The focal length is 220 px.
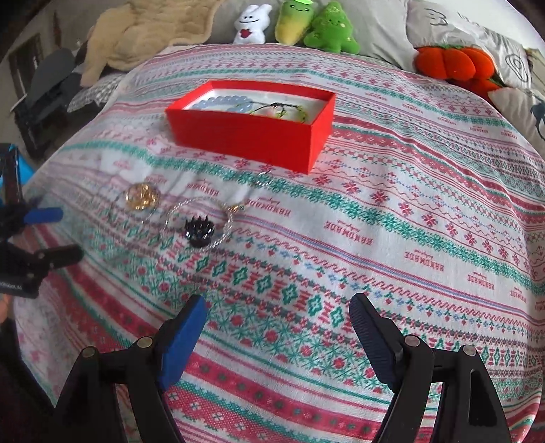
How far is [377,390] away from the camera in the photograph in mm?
92

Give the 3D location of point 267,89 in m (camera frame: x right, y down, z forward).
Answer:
(-0.007, -0.166, 0.241)

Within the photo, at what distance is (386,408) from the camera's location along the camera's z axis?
0.083m

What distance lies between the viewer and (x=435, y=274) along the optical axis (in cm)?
13.9

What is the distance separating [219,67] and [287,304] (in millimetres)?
514

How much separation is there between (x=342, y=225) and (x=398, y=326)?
0.090m

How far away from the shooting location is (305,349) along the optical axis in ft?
0.363

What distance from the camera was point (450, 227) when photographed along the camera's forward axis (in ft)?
0.539

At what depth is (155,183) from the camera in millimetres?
215

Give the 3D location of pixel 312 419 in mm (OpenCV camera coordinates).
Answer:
(22, 110, 84)

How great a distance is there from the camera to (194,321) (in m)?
0.090

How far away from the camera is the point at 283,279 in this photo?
0.472 ft

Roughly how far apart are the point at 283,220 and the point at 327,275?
2.23 inches

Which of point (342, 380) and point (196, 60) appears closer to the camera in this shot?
point (342, 380)

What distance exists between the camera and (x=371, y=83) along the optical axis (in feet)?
1.083

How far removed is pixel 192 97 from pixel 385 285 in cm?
30.0

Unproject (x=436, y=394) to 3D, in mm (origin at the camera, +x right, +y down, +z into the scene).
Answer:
(116, 118, 85)

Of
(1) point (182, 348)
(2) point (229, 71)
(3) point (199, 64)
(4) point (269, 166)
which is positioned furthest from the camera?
(3) point (199, 64)

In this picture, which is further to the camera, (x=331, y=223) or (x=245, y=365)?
(x=331, y=223)

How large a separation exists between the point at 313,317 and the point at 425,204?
16.0 cm

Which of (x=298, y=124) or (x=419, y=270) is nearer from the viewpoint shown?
(x=419, y=270)

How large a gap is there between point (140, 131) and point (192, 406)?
0.335 m

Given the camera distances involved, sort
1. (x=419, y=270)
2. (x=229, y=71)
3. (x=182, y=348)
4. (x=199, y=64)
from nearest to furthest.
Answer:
(x=182, y=348)
(x=419, y=270)
(x=229, y=71)
(x=199, y=64)
